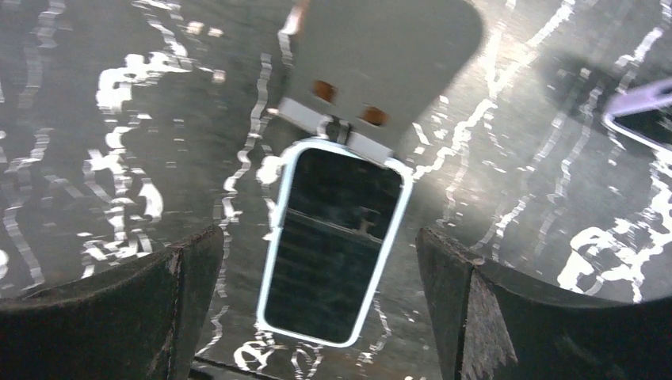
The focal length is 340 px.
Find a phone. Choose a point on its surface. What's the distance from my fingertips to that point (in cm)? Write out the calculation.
Where the fingertips would meet: pixel (318, 234), depth ≈ 14.9 cm
Phone: pixel (344, 195), depth ≈ 21.6 cm
Forward = object depth - fingertip depth = 21.6 - 14.9 = 6.7 cm
Right of the fingertips ≈ 1.3 cm
Down from the fingertips ≈ -1.6 cm
Distance = √(forward² + right² + down²) = √(6.7² + 1.3² + (-1.6)²) = 7.0 cm
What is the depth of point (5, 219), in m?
0.252
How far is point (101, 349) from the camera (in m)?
0.072
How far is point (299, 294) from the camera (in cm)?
24.8
